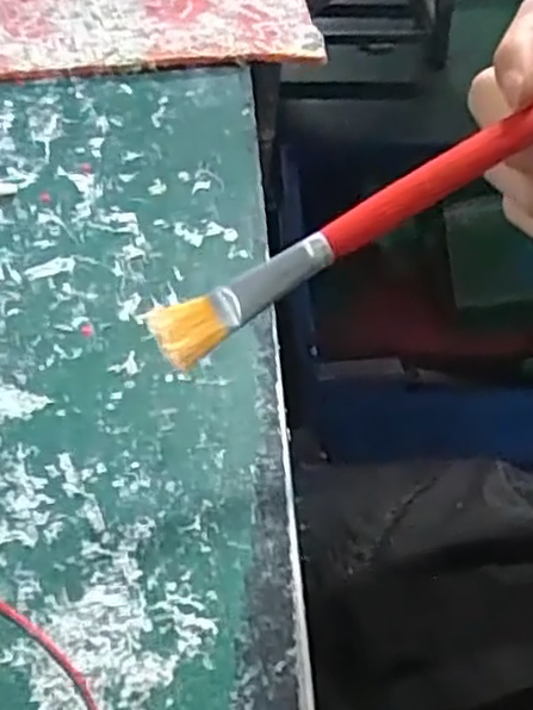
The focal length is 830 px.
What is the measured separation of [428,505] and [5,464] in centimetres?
27.2

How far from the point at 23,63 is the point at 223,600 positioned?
0.268 metres

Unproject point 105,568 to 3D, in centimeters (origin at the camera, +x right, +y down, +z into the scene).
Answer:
(-5.3, 7.0, 27.3)

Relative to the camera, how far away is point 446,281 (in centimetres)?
107.1

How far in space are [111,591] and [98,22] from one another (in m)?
0.280

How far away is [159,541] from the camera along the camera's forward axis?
28.0 cm

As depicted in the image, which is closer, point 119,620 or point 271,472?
point 119,620

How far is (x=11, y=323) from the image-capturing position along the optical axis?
31.6cm

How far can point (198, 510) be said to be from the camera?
0.287 metres

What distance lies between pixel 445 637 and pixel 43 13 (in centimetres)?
39.7

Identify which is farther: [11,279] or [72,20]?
[72,20]

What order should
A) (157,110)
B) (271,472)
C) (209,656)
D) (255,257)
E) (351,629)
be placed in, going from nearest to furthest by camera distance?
(209,656) → (271,472) → (255,257) → (157,110) → (351,629)

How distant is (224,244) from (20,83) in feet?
0.439

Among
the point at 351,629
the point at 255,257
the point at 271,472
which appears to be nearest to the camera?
the point at 271,472

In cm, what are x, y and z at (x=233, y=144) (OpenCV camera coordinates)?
(-1.6, -9.7, 37.9)

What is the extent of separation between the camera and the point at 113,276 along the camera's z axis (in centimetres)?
33.4

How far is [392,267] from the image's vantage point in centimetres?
107.1

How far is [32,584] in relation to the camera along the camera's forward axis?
0.267 m

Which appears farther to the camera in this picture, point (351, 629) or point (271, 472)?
point (351, 629)

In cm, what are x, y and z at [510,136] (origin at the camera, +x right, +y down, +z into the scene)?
(6.9, -6.3, 24.1)

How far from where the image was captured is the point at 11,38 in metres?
0.394

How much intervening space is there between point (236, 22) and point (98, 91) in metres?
0.084

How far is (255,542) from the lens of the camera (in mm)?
284
